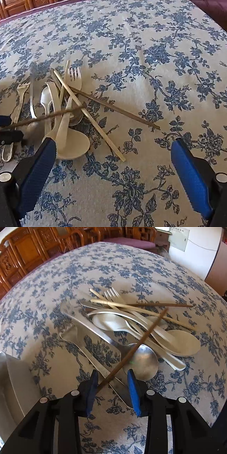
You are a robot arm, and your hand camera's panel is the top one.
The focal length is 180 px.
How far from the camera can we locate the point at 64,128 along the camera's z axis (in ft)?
0.71

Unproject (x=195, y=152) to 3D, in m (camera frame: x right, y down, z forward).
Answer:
(0.093, 0.047, 0.188)

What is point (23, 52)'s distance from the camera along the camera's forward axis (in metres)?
0.40

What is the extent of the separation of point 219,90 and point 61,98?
23.8 centimetres

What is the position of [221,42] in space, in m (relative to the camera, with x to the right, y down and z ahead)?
(0.234, -0.146, 0.316)

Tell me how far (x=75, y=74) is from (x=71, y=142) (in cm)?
13.9

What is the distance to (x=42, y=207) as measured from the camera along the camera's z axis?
0.17 metres

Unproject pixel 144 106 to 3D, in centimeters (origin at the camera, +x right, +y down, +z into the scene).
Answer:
(4.2, -0.9, 24.2)

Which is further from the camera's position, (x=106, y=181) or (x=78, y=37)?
(x=78, y=37)

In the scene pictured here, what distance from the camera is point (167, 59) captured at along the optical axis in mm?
301

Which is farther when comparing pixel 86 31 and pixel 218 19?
pixel 218 19

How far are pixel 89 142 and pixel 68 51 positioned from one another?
24.0 cm

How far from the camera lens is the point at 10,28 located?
1.891 ft

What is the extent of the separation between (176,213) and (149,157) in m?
0.07

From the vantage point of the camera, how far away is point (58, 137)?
0.21m

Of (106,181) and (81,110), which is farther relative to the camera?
(81,110)

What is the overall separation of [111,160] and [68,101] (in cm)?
11.0

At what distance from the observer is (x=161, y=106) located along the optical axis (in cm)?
23.8

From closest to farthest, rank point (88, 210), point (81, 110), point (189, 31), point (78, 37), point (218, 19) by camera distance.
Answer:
point (88, 210), point (81, 110), point (189, 31), point (78, 37), point (218, 19)

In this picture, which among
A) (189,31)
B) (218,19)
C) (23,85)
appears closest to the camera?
(23,85)

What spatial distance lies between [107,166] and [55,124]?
3.38 inches

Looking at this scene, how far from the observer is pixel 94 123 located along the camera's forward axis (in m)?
0.23

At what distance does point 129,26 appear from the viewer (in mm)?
403
